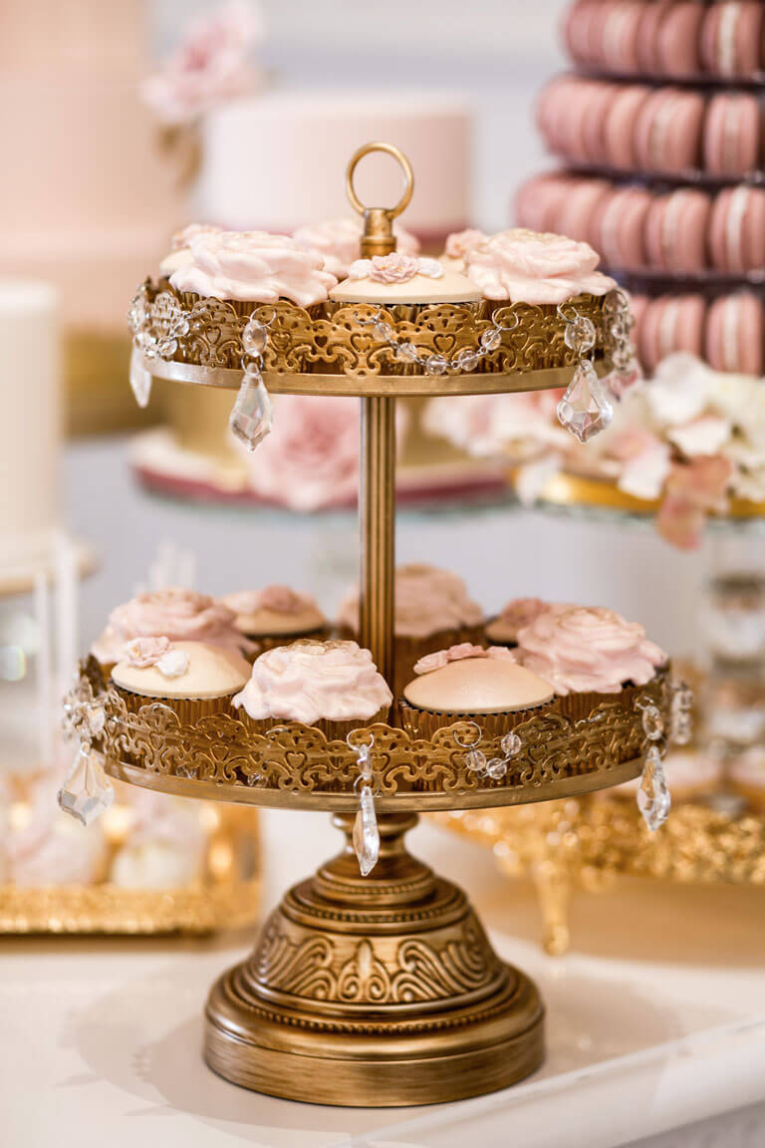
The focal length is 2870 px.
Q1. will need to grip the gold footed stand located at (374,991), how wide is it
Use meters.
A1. approx. 0.149 meters

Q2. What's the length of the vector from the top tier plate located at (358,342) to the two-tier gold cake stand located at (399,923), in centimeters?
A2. approx. 28.8 centimeters

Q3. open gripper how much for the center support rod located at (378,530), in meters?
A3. approx. 0.016 meters

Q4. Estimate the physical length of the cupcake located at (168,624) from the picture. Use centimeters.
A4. approx. 6.6 centimeters

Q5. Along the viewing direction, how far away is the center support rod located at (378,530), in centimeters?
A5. approx. 131.2 centimeters

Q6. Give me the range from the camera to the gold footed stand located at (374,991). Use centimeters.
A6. approx. 131.0 centimeters

